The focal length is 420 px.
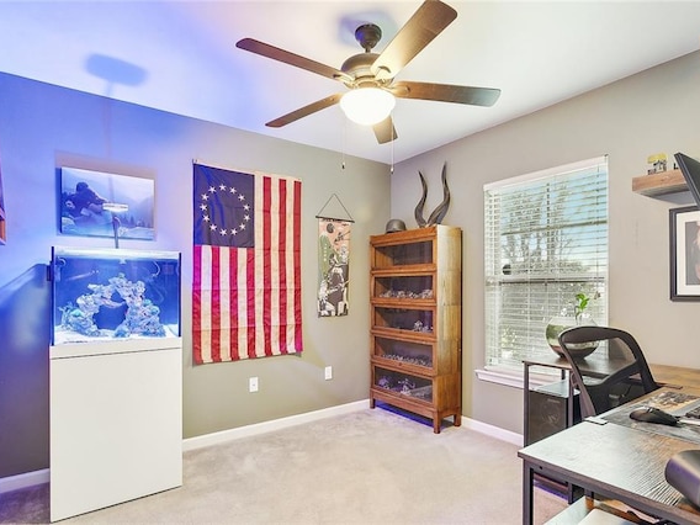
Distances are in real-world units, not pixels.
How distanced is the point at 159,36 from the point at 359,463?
2.89 m

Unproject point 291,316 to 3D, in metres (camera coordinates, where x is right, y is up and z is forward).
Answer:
(-0.53, -0.48, 3.76)

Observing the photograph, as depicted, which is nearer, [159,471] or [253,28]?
[253,28]

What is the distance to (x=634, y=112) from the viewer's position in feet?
8.55

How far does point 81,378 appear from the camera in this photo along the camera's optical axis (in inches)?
92.8

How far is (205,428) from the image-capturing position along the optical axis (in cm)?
329

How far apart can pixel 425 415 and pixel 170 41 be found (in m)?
3.26

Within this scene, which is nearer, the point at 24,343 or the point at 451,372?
the point at 24,343

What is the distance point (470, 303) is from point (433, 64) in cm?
203

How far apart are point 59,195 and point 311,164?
79.2 inches

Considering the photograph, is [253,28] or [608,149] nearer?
[253,28]

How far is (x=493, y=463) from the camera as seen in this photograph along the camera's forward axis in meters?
2.87

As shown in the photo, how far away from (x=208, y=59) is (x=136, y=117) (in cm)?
101

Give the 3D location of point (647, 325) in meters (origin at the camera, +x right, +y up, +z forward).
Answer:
(1.83, -0.39, 2.53)

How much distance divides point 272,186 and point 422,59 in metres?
1.77

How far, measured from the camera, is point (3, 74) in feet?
8.60

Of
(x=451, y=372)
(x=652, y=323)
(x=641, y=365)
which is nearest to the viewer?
(x=641, y=365)

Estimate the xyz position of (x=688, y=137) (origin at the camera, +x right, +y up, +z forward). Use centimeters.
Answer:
(194, 72, 236)

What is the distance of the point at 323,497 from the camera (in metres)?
2.48

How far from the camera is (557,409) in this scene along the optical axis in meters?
2.44

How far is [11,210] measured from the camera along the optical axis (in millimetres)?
2655

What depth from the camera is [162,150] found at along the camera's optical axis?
318cm

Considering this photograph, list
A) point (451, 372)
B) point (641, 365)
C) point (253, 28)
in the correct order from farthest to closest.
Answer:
point (451, 372) → point (253, 28) → point (641, 365)
